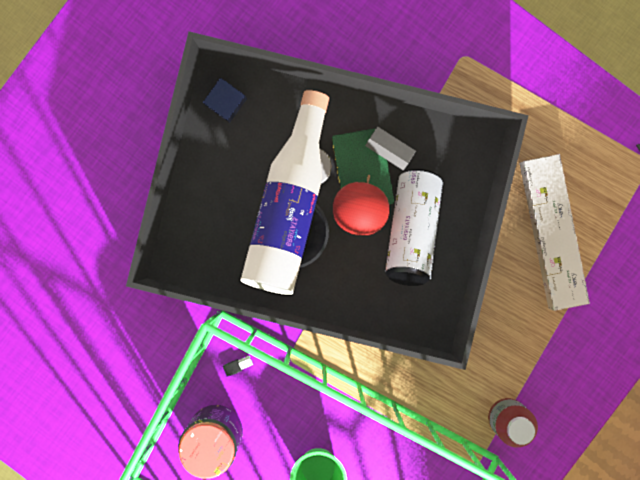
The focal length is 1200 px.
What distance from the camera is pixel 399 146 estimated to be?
1.431m

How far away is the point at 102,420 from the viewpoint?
1.494 meters

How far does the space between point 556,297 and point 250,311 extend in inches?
14.78

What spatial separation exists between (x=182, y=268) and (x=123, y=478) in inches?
11.89

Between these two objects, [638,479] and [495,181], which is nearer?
[495,181]

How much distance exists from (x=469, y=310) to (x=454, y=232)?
118mm

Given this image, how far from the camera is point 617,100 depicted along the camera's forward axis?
1.492 metres

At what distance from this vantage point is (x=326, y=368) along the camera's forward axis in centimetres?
147.2

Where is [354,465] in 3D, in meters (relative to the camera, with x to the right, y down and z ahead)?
(0.043, 0.281, 1.495)

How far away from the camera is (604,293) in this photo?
1.493 metres

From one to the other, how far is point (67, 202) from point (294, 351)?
0.337m

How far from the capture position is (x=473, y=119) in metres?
1.483

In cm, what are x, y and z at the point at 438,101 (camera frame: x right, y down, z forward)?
(13.8, -16.1, 139.6)

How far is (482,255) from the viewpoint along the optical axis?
142.0 centimetres

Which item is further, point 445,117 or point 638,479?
point 638,479

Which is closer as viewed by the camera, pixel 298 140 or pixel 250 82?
pixel 298 140

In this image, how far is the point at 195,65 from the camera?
1452mm
